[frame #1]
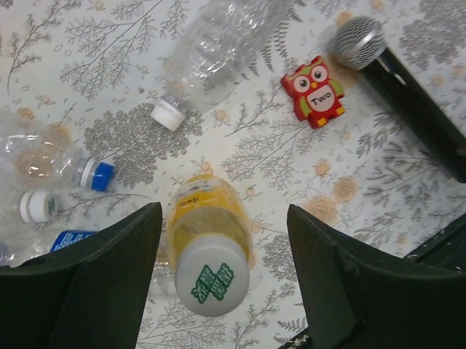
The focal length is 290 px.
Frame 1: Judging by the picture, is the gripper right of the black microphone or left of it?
left
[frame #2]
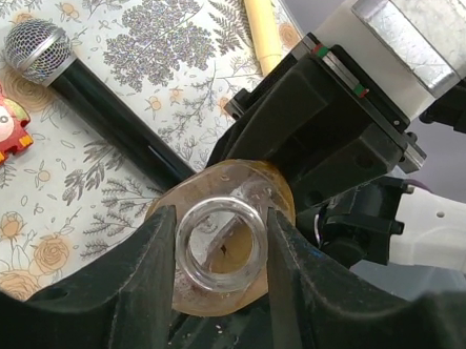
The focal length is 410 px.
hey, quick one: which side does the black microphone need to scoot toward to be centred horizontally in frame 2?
right
